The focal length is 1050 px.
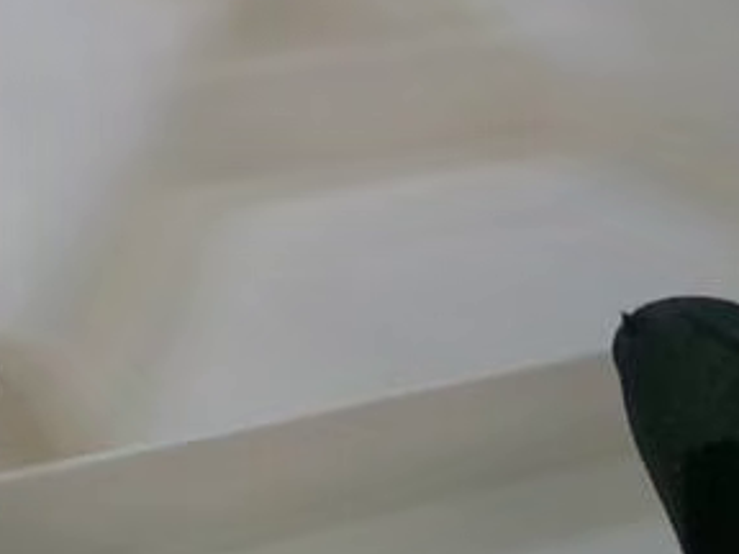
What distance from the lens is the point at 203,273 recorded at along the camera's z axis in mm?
224

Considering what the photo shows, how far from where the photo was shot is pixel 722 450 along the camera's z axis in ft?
0.28

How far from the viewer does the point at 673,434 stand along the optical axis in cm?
9.4

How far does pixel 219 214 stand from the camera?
0.24 metres
